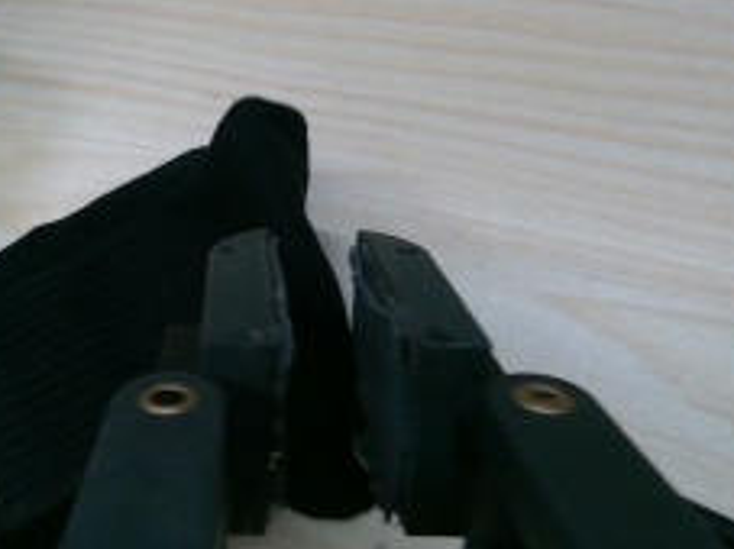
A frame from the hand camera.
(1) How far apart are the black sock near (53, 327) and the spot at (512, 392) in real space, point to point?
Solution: approx 113 millimeters
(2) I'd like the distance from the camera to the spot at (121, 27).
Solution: Close to 229 millimeters.
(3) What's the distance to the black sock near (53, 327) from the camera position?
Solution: Depth: 150 millimeters.
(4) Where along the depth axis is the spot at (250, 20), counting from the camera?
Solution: Its depth is about 226 millimeters.
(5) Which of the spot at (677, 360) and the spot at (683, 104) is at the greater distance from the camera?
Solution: I'd go with the spot at (683, 104).
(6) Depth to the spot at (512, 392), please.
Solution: The depth is 76 millimeters.
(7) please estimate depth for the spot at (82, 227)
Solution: 167 millimeters from the camera.
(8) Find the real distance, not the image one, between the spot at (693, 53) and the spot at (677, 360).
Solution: ~92 millimeters
